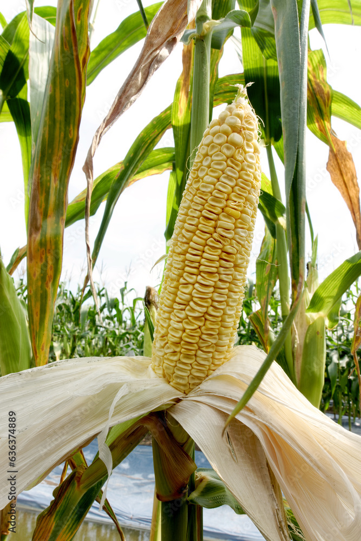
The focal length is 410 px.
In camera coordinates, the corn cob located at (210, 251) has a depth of 23.8 cm.
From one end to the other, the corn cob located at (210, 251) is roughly 18.0 cm.
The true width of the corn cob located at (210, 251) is 4.6 cm.
